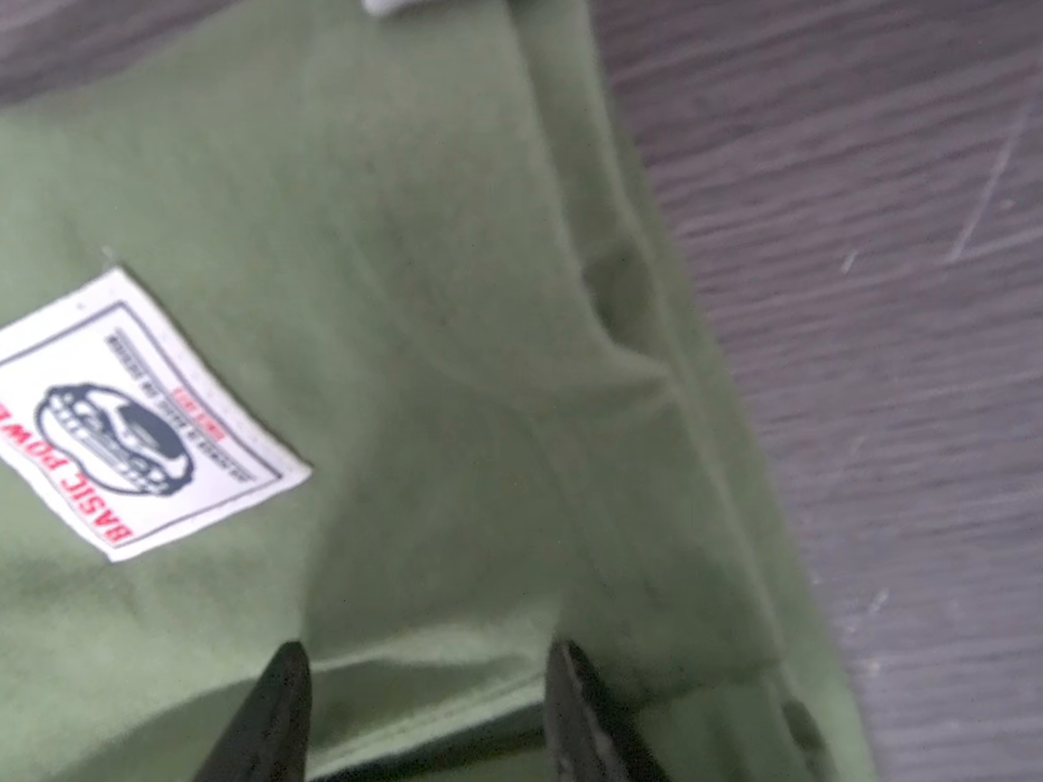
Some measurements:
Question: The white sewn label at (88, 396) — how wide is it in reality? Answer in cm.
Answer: 3.8 cm.

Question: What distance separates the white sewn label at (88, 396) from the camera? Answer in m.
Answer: 0.086 m.

